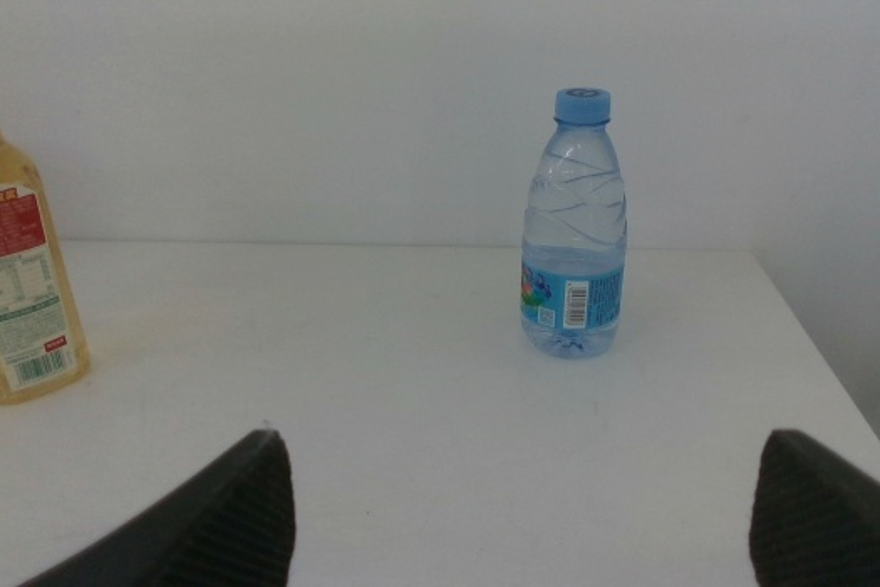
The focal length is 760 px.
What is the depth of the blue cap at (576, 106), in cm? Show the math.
True size ≈ 3.0 cm
Endpoints: (555, 106), (609, 106)
Apparent size = 609 − 555 = 54 px
Depth = focal length × true size / apparent size = 760 × 3.0 / 54 = 42.2 cm
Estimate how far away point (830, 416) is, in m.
0.433
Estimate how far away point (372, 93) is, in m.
0.587
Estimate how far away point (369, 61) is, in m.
0.575
